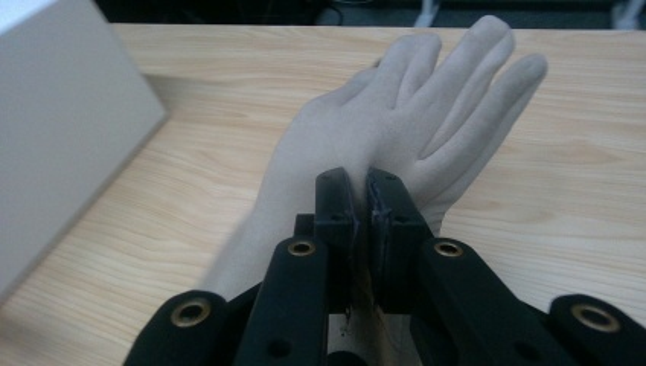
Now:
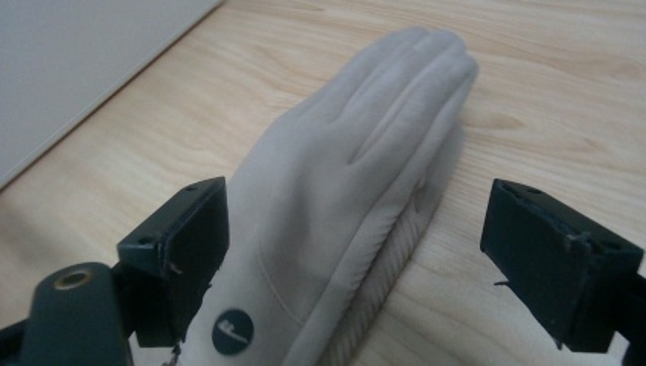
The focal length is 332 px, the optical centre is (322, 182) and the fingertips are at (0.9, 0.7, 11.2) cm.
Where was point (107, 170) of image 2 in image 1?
[91, 269]
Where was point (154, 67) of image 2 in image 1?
[118, 178]
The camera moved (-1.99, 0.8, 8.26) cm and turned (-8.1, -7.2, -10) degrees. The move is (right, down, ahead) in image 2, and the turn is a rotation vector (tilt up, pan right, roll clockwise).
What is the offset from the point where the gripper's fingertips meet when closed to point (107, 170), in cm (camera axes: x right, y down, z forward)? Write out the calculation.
In image 1: (91, 269)
Lens distortion: small
Without the rotation = (91, 269) rotated by (8.1, 7.2, 10) degrees = (145, 182)
Parallax in x = 145 - 107 = 38 px
Pixels from centre = 145 - 322 = -177 px
Depth = (focal length * move right - pixels from centre * move ahead) / parallax = (332 * (-1.99) - (-177) * 8.26) / 38 = (-660.68 - (-1462.02)) / 38 = 801.34 / 38 = 21.1 cm
Right of the camera = (x - centre x) * depth / focal length = (107 - 322) * 21.1 / 332 = -13.7 cm
Down from the camera = (y - centre y) * depth / focal length = (170 - 182) * 21.1 / 332 = -0.8 cm
From the fingertips = (right, down, depth) - fingertips = (-13.7, -0.8, 21.1) - (0.9, 0.7, 11.2) = (-14.6, -1.5, 9.9) cm
Would closing now pinch that exact spot? no
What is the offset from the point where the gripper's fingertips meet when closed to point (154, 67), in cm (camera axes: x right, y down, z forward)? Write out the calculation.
In image 1: (118, 178)
Lens distortion: small
Without the rotation = (118, 178) rotated by (8.1, 7.2, 10) degrees = (176, 102)
Parallax in y = 102 - 67 = 35 px
Pixels from centre = 102 - 182 = -80 px
Depth = (focal length * move down - pixels from centre * move ahead) / parallax = (332 * 0.8 - (-80) * 8.26) / 35 = (265.6 - (-660.8)) / 35 = 926.4 / 35 = 26.5 cm
Right of the camera = (x - centre x) * depth / focal length = (154 - 322) * 26.5 / 332 = -13.4 cm
Down from the camera = (y - centre y) * depth / focal length = (67 - 182) * 26.5 / 332 = -9.2 cm
From the fingertips = (right, down, depth) - fingertips = (-13.4, -9.2, 26.5) - (0.9, 0.7, 11.2) = (-14.3, -9.9, 15.3) cm
Would closing now pinch that exact spot? no
